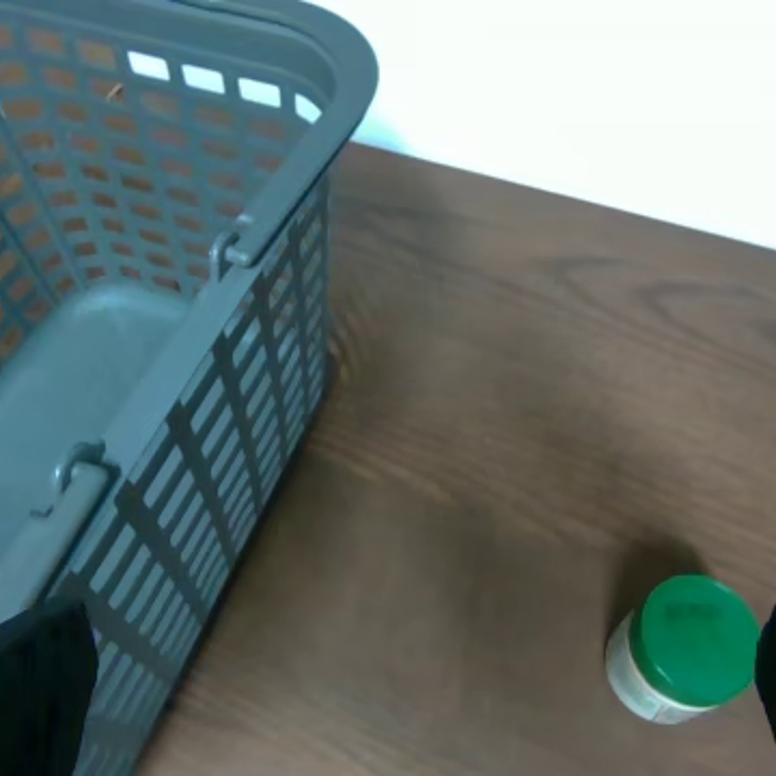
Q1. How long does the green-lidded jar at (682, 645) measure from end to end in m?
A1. 0.09

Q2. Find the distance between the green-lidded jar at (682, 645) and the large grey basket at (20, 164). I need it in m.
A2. 0.50

